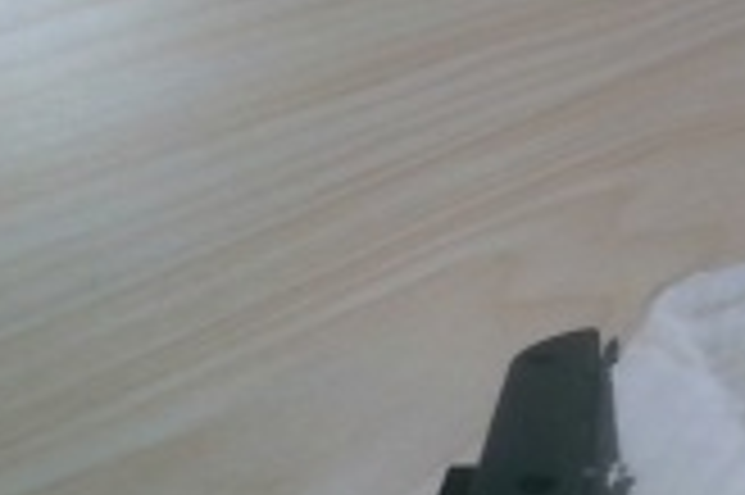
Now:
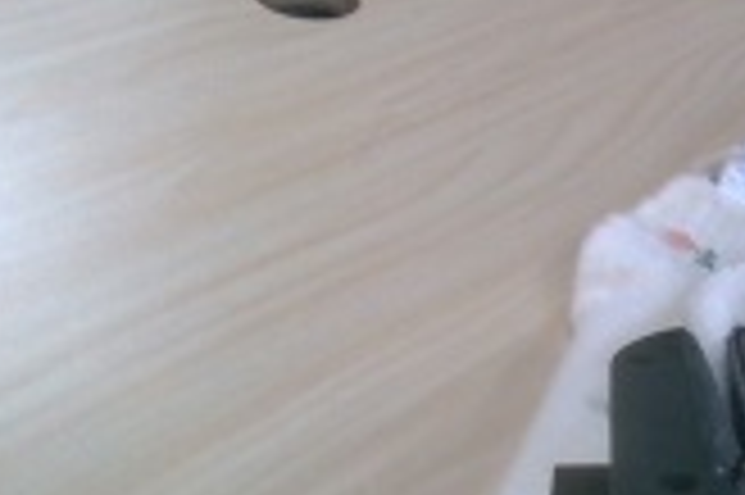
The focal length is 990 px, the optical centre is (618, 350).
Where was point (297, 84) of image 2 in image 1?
out of view
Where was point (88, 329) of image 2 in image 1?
out of view
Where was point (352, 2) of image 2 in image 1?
out of view
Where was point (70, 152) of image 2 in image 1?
out of view
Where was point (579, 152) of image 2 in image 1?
out of view
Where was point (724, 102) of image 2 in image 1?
out of view
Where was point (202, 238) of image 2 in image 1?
out of view
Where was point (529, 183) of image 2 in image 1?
out of view
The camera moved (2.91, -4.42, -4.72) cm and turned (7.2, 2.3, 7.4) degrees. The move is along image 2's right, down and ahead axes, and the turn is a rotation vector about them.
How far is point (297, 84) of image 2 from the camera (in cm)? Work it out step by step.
In image 1: out of view, so can't triangulate
Estimated depth: about 41.4 cm
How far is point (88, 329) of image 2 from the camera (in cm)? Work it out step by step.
In image 1: out of view, so can't triangulate
Estimated depth: about 29.6 cm
